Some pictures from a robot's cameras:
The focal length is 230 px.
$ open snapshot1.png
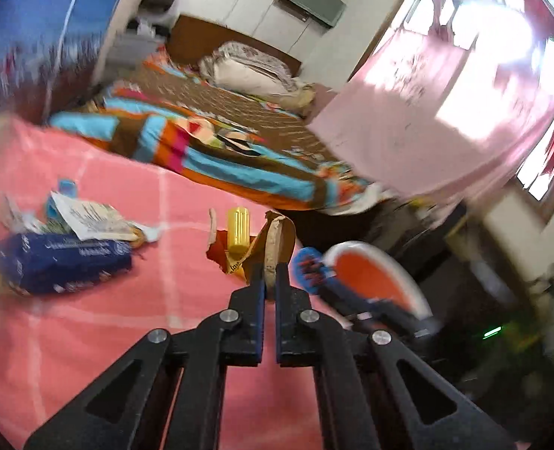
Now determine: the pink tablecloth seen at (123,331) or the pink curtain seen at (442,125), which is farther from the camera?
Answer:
the pink curtain
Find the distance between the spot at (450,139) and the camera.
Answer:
0.905 m
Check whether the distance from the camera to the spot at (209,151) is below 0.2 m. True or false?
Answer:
false
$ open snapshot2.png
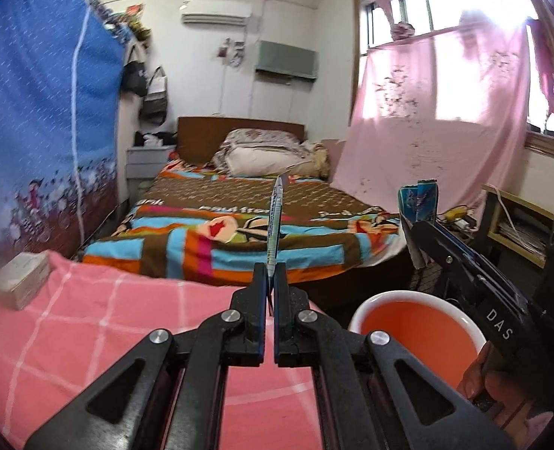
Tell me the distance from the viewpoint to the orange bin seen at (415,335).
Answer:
0.382 m
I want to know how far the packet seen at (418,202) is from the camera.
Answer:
0.142 m
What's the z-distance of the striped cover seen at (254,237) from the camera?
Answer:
0.687 m
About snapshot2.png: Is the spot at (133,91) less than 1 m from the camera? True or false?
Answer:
false
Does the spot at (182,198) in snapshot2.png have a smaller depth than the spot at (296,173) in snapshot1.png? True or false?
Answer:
false
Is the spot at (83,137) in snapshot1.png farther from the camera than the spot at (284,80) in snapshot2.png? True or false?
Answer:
false
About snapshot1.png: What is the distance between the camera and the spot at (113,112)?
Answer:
0.456 m
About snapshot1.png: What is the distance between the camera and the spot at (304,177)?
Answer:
0.711 m
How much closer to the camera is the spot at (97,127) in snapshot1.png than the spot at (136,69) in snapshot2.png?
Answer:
0.901 m
